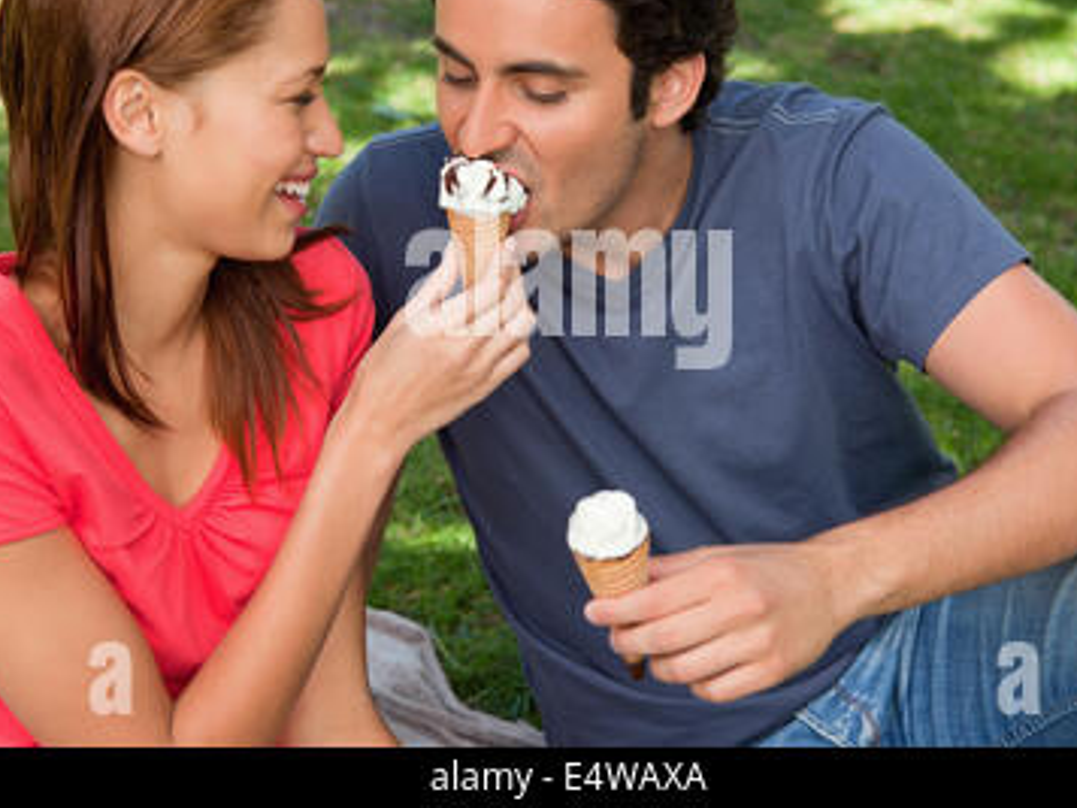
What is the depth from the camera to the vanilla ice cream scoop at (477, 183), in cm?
268.9
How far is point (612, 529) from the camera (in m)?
2.25
